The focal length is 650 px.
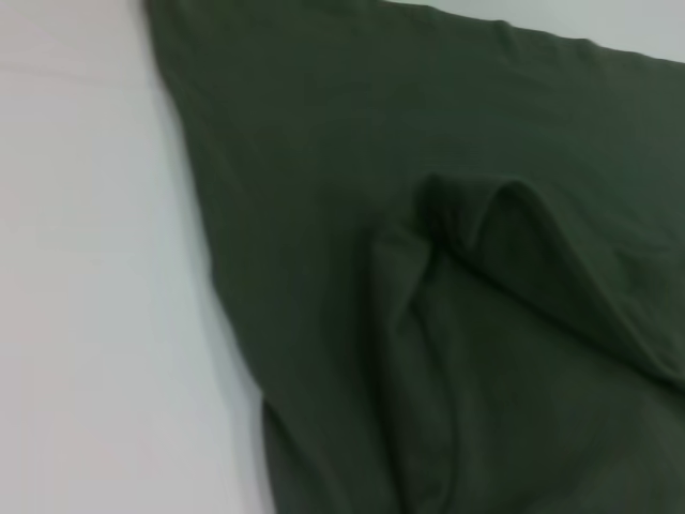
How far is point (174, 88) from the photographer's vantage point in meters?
0.317

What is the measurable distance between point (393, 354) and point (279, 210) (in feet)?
0.276

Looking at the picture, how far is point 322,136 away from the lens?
33.6cm

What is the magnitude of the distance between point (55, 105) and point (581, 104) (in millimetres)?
349

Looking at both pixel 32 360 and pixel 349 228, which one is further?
pixel 349 228

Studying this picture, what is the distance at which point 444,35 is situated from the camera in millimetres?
452

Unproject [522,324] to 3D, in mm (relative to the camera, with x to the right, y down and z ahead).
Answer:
(87, 30, 304)

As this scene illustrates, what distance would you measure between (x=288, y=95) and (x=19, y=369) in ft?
0.657

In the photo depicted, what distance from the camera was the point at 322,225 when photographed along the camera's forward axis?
297 millimetres

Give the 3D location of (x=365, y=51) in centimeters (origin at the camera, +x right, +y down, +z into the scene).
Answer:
(1.9, -12.8, 40.1)

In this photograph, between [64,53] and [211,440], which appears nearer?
[211,440]

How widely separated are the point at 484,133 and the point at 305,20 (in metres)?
0.127

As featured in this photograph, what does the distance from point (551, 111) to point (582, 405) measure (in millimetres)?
232

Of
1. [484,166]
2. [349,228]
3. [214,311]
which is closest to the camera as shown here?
[214,311]

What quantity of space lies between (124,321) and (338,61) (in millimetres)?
221

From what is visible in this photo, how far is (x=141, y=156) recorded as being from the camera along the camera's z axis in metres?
0.283

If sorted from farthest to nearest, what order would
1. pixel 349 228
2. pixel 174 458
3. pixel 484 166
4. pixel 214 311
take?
pixel 484 166
pixel 349 228
pixel 214 311
pixel 174 458

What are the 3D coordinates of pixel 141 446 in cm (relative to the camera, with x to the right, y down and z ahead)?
(-6.1, 5.8, 20.7)

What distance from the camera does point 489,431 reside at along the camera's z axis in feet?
0.846

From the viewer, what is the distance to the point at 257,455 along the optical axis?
0.219 m

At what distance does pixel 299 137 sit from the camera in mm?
329

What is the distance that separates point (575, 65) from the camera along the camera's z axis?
0.498 metres

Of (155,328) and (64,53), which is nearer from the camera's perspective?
(155,328)
